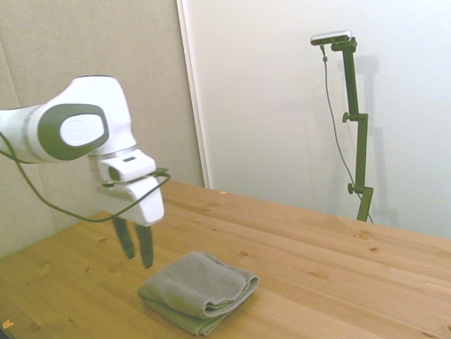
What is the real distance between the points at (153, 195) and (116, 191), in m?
0.09
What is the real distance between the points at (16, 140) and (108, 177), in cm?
15.0
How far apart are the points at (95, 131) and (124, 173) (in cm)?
7.8
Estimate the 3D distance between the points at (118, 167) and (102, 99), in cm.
11.4
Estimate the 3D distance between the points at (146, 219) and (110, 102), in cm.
20.2
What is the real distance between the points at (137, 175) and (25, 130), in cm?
17.7
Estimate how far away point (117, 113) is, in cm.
59.6
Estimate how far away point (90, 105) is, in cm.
55.3
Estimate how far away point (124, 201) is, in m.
0.62
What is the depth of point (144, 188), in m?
0.57
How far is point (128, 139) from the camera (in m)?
0.61
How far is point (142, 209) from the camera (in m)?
0.57
